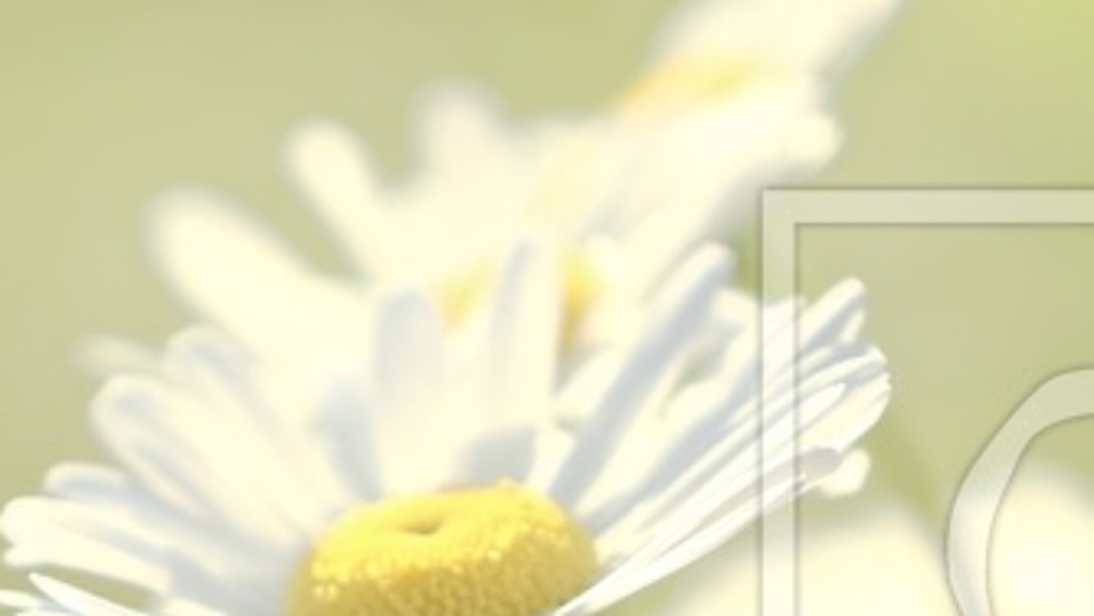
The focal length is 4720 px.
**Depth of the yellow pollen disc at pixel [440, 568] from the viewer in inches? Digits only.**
10.7

